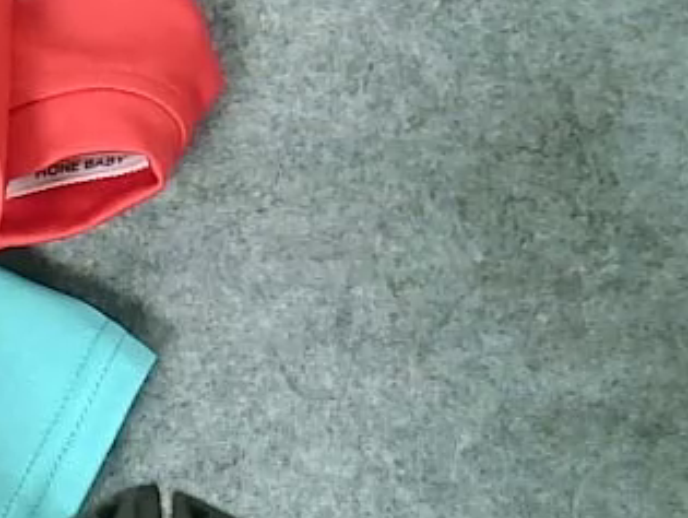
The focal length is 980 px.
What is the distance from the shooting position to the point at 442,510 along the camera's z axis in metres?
0.278

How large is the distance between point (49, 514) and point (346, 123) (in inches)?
5.46

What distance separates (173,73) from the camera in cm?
25.3

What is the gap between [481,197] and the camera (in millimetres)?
290

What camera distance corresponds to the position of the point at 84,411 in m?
0.257

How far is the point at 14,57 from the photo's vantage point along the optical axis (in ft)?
0.795

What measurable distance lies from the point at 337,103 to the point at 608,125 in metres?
0.076

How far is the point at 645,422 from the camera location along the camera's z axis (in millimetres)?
283

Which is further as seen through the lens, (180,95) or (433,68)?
(433,68)

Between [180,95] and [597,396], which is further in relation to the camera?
[597,396]

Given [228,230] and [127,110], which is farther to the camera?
[228,230]

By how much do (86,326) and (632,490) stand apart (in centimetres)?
15.7

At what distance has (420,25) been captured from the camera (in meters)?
0.297

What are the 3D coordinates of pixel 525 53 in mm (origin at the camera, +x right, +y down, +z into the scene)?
(51, -58, 297)

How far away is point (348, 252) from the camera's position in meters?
0.288

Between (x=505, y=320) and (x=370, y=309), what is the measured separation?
38mm

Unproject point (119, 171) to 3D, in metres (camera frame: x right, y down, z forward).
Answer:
(-0.060, -0.024, 0.262)

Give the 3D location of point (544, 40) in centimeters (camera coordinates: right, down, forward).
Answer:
(5.6, -6.1, 29.7)

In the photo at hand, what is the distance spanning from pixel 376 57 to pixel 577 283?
0.086m

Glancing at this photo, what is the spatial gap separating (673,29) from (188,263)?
0.151 meters

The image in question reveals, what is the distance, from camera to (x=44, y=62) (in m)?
0.243
